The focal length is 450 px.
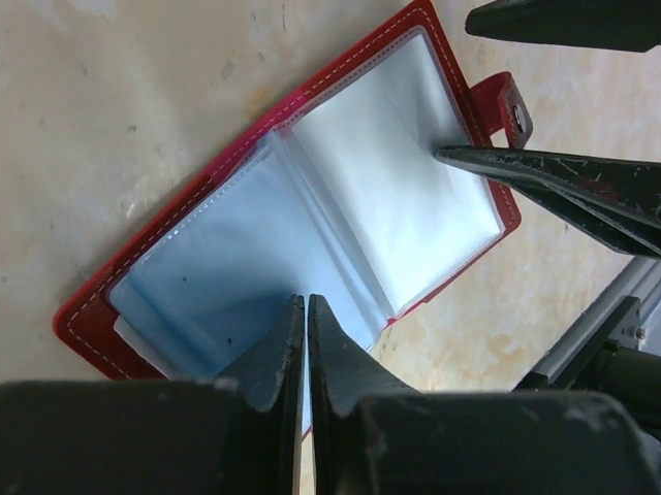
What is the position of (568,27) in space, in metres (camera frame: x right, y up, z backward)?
(0.081, 0.075, -0.155)

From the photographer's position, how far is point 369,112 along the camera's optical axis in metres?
0.157

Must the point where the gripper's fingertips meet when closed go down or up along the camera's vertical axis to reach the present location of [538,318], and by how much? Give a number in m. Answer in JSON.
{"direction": "down", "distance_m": 0.029}

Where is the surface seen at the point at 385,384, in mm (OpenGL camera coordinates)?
(10, -24, -80)

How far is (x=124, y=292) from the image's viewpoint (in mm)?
116

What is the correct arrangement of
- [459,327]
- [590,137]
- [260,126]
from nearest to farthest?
1. [260,126]
2. [459,327]
3. [590,137]

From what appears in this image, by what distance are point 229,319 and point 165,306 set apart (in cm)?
2.2

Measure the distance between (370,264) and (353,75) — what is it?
68mm

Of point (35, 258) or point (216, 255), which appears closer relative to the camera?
point (35, 258)

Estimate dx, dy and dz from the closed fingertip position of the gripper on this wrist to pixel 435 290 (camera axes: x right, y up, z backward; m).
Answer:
(0.053, 0.001, -0.046)

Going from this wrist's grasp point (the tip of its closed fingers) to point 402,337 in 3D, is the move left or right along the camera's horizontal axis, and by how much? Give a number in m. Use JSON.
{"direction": "right", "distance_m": 0.042}

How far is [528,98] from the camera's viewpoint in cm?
25.9

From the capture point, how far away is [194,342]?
0.431ft

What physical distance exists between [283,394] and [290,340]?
0.103 feet

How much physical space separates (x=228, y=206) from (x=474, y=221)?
4.16 inches

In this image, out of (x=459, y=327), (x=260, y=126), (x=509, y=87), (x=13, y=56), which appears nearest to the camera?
(x=13, y=56)

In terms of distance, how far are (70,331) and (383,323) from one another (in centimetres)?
11.5

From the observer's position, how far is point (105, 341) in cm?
11.5

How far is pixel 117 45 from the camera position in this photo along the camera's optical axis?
0.362 feet

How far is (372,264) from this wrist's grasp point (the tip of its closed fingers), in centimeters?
3.5

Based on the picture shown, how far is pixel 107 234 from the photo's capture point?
11.5 cm

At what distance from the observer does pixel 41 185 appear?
10.3 centimetres

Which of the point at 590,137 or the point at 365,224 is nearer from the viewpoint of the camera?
the point at 365,224

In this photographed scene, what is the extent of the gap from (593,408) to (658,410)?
0.391 metres

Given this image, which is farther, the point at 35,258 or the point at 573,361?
the point at 573,361

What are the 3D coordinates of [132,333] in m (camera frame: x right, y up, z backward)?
(-0.054, -0.024, -0.119)

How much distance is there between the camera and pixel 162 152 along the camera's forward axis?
0.400 feet
